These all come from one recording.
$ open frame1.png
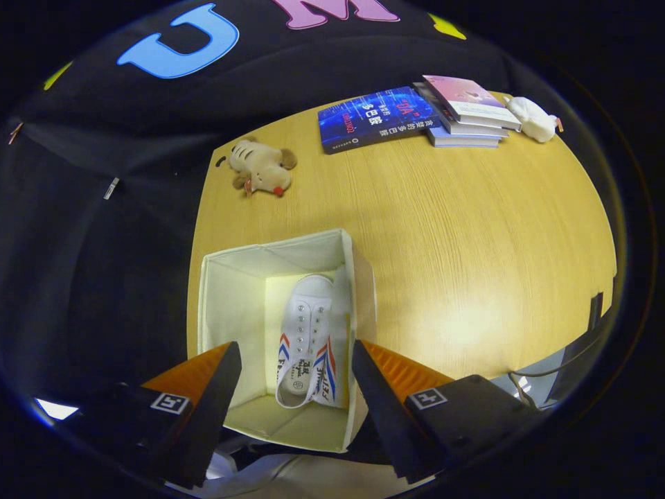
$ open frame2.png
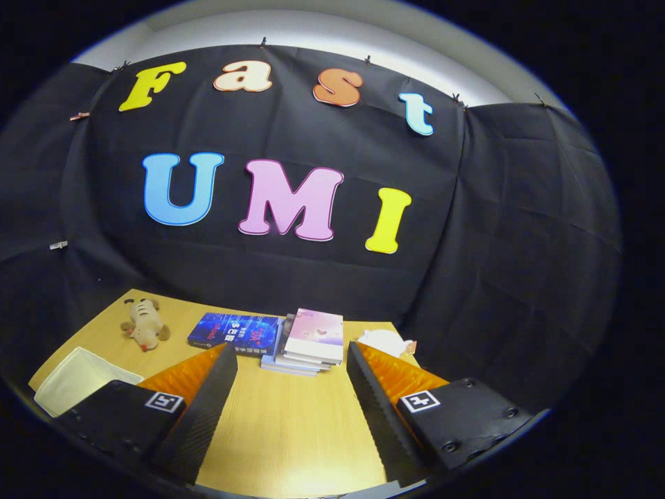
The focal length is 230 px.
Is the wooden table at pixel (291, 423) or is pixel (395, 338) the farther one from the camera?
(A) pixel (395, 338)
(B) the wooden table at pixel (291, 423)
(A)

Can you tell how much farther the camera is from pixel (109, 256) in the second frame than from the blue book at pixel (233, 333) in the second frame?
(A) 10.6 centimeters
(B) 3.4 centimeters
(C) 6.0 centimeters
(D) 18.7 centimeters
(A)

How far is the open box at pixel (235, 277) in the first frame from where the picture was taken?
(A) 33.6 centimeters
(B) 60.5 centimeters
(A)

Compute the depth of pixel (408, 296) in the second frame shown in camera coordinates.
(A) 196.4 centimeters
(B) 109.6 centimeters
(B)

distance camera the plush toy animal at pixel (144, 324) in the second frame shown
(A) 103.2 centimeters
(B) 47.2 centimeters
(B)

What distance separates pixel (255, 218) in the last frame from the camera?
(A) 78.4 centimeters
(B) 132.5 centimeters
(A)

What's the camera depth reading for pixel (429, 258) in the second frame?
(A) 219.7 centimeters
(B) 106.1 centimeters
(B)

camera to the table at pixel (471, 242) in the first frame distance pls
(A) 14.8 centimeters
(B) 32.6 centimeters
(B)

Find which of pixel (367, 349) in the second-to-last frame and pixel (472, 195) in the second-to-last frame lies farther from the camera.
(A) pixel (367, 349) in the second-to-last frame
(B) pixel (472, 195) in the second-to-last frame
(B)

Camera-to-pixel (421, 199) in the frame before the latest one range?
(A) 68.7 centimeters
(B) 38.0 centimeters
(B)

